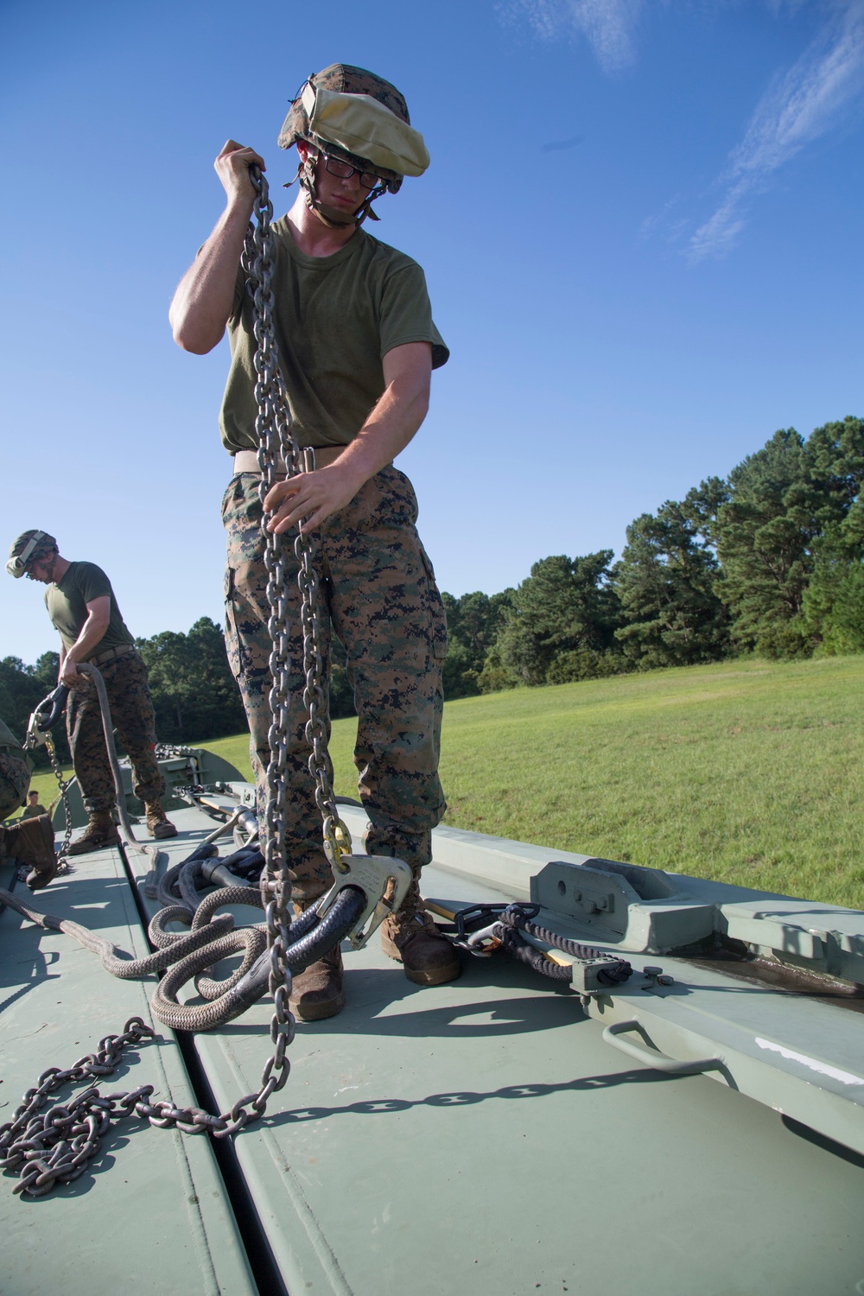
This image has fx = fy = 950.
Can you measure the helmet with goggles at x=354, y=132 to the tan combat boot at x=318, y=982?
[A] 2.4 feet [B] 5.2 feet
[B] 5.2 feet
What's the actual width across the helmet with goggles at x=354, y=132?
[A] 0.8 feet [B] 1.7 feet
[A] 0.8 feet
